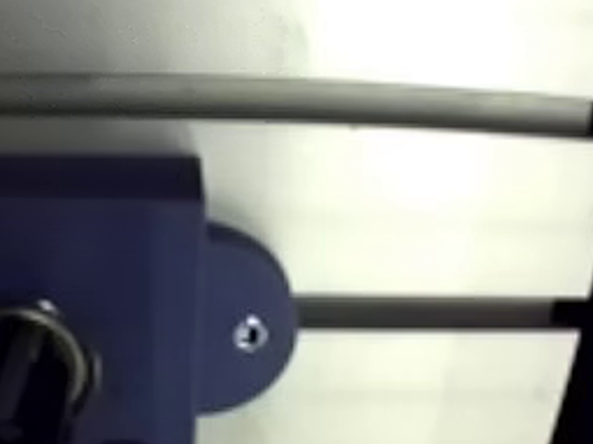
Input: Which of the two, the spot at pixel (x=440, y=194) or the spot at pixel (x=117, y=233), is further from the camera?
Options: the spot at pixel (x=440, y=194) | the spot at pixel (x=117, y=233)
Output: the spot at pixel (x=440, y=194)
Input: For this image, determine the depth of the spot at pixel (x=210, y=228).
Options: 9.0 cm | 19.0 cm
Output: 19.0 cm
Input: distance from camera to the spot at pixel (x=529, y=145)?
Options: 19.6 cm | 7.0 cm | 11.7 cm | 32.8 cm
Output: 19.6 cm
Input: What is the direct line distance between the spot at pixel (x=29, y=145) and the spot at pixel (x=440, y=194)?
Options: 9.0 cm | 14.4 cm | 3.5 cm | 5.6 cm
Output: 9.0 cm
Input: In this picture, how far from the camera is the spot at pixel (x=29, y=145)?
Options: 59.0 cm | 32.6 cm | 106.8 cm | 18.0 cm
Output: 18.0 cm
Input: How much distance separates the camera from the spot at pixel (x=252, y=261)?
Options: 2.2 cm | 9.3 cm | 19.0 cm | 4.5 cm
Output: 19.0 cm
Input: Measure the straight-line distance from the spot at pixel (x=210, y=228) to the spot at pixel (x=168, y=345).
Output: 2.8 cm
